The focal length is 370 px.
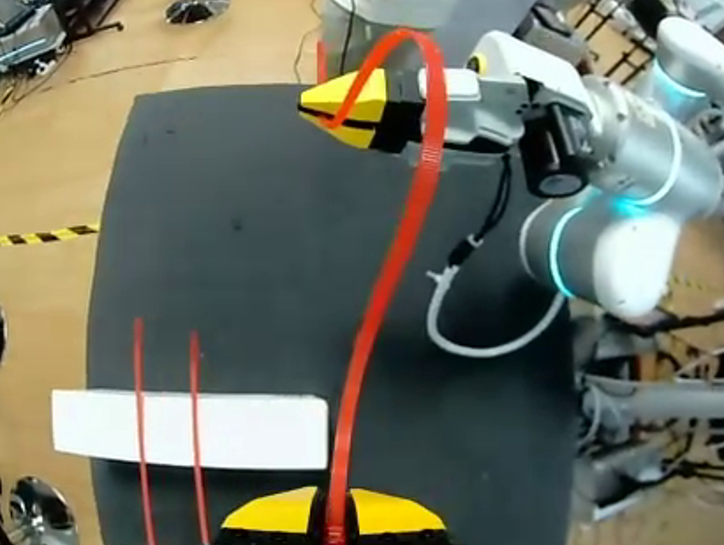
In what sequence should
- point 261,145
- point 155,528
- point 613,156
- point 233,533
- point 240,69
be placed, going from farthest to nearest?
point 240,69 > point 261,145 > point 155,528 > point 613,156 > point 233,533

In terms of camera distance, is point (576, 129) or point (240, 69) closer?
point (576, 129)

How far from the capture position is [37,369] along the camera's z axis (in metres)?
0.962

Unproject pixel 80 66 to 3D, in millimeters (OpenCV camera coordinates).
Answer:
(-1462, -1209, 1358)

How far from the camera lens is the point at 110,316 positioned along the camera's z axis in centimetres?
39.0

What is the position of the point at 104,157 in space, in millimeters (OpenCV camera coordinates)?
(-1045, -526, 1239)

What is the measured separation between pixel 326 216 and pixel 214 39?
5.496ft

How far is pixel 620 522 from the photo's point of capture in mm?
1245

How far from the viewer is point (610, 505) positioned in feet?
2.832

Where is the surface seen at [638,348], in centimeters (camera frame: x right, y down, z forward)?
(103.6, 23.2, 109.1)

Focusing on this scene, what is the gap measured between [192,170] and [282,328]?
25.7 centimetres

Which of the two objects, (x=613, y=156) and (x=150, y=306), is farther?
(x=150, y=306)

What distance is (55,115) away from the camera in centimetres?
125.4

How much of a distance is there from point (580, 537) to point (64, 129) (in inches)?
120.62

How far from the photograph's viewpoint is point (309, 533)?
0.070 meters

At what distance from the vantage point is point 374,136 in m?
0.215

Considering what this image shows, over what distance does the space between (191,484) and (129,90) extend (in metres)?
1.739

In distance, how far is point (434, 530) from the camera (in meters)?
0.069

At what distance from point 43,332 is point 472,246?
1.463m

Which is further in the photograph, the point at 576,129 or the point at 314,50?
the point at 314,50

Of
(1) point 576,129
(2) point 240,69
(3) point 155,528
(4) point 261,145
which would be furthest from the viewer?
(2) point 240,69

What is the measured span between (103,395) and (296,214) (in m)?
0.317

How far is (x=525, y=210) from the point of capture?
0.555 m
